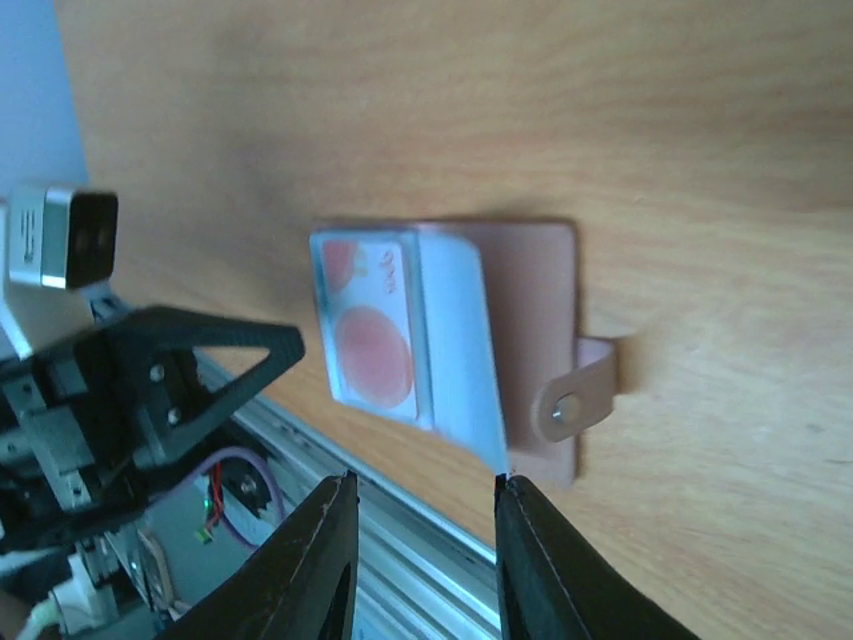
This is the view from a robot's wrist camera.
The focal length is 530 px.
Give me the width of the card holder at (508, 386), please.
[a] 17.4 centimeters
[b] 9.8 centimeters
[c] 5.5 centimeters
b
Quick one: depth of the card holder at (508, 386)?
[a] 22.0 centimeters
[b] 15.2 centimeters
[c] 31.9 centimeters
a
